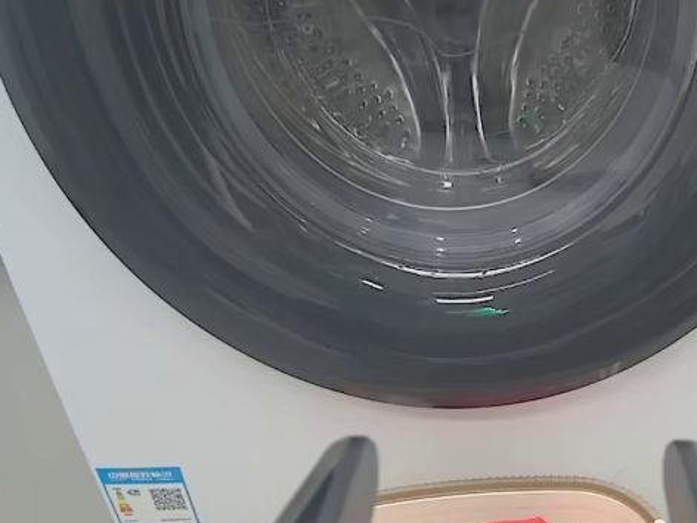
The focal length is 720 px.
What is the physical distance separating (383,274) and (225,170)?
0.358 feet

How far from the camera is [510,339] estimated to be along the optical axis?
458 millimetres

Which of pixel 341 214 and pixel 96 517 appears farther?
pixel 96 517

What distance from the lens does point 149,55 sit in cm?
44.8

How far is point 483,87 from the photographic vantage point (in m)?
0.479

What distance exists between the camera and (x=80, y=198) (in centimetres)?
46.2

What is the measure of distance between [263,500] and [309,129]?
0.959 feet

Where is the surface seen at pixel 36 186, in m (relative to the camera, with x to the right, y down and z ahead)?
(-0.178, -0.040, 0.493)

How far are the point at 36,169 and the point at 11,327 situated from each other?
2.167 ft

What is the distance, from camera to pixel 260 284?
473 mm

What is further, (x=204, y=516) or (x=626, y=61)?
(x=204, y=516)

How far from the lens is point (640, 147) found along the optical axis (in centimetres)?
44.7

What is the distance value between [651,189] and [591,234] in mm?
48

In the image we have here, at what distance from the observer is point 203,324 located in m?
0.489

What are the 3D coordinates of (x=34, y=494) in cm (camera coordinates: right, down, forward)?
(-30.5, 23.3, 77.5)

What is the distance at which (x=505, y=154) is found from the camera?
48.8 centimetres

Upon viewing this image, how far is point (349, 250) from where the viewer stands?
48.5 cm

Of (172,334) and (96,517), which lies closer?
(172,334)

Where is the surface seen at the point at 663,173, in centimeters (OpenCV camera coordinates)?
(18.9, -5.6, 42.5)

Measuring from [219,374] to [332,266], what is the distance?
0.128 meters

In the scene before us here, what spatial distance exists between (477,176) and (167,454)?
0.313 metres
